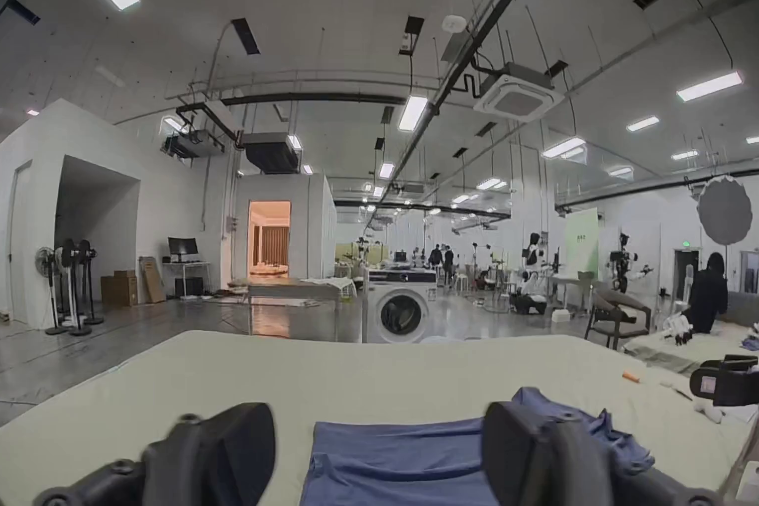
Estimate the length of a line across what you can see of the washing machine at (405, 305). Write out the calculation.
Actual span ~ 56.4 cm
Endpoints: (367, 303), (432, 308)
Span in the image = sqrt((432 - 367)**2 + (308 - 303)**2) = 65 px
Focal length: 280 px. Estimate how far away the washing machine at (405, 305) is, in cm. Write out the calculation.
Depth = focal length * actual span / span in the image = 280 * 56.4 / 65 = 243.0 cm
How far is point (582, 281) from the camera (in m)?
4.441
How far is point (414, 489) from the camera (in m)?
0.384
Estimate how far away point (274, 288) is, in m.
2.137
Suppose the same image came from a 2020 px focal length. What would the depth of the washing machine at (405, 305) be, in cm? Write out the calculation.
Depth = focal length * actual span / span in the image = 2020 * 56.4 / 65 = 1752.7 cm
